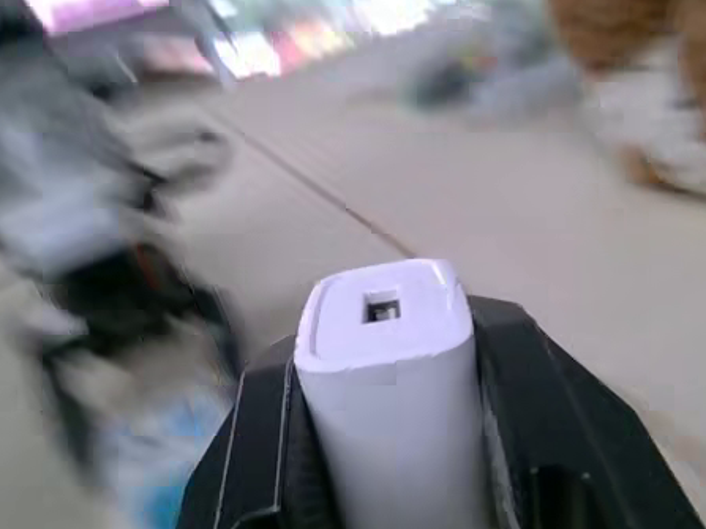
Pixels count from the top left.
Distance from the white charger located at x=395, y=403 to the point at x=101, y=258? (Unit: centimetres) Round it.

Close to 17 centimetres.

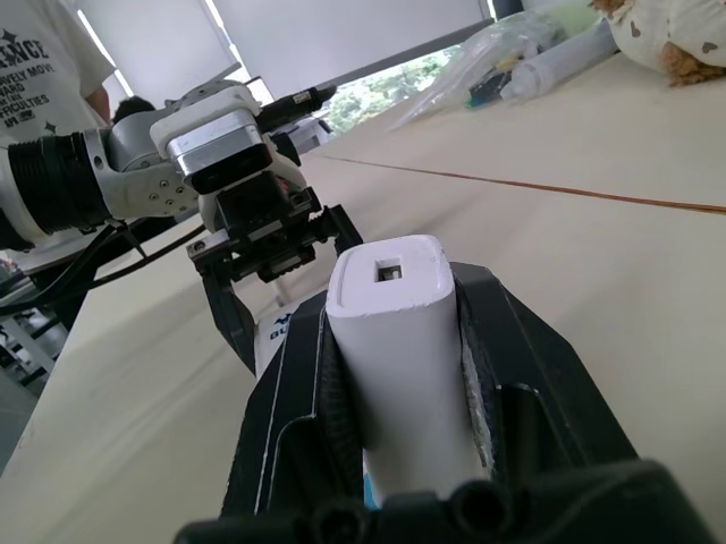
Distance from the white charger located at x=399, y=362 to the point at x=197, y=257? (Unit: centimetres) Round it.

Close to 17 centimetres.

